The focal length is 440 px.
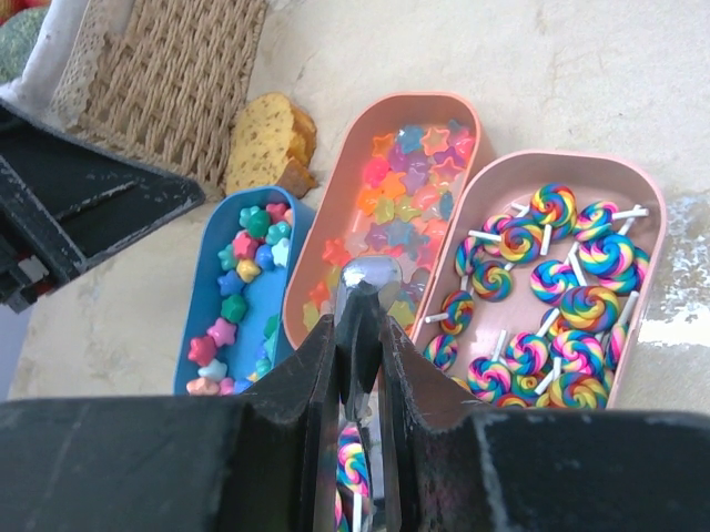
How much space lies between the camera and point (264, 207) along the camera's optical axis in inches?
14.56

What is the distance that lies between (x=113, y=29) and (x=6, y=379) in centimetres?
50.1

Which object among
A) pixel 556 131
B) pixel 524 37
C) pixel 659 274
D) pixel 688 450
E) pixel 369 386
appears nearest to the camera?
pixel 688 450

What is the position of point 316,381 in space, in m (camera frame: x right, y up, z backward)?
(-0.010, -0.022, -0.089)

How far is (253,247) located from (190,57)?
0.19 m

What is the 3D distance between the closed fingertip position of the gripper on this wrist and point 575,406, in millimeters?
131

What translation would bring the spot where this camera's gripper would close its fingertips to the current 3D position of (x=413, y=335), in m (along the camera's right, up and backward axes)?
(0.029, -0.017, -0.092)

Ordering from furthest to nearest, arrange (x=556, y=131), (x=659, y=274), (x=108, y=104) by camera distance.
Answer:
(x=108, y=104), (x=556, y=131), (x=659, y=274)

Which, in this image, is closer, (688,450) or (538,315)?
(688,450)

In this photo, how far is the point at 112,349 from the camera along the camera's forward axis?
0.47 m

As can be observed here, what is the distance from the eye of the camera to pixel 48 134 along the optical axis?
0.18 m

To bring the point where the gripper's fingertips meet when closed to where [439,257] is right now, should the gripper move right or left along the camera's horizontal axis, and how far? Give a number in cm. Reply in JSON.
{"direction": "right", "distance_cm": 4.5}

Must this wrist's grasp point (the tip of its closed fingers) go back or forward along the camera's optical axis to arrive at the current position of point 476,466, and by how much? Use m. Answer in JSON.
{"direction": "back", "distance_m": 0.113}

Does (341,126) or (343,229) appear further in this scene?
(341,126)

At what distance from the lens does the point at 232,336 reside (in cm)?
36.1

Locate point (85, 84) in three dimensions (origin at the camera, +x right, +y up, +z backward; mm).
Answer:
(-204, 138, -316)

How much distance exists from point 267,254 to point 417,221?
13.1 cm

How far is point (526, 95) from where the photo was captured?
0.29m

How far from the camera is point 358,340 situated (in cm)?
11.3

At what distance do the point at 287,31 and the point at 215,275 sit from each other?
0.28m

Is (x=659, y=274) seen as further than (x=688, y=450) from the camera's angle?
Yes

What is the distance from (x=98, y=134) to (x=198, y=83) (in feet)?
0.35

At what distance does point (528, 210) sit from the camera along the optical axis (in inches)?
10.15

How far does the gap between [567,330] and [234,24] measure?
43.4 cm

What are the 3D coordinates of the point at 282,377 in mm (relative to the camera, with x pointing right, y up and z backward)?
(-17, -22, -91)

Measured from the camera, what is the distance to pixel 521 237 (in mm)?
251

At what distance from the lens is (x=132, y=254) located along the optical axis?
498 millimetres
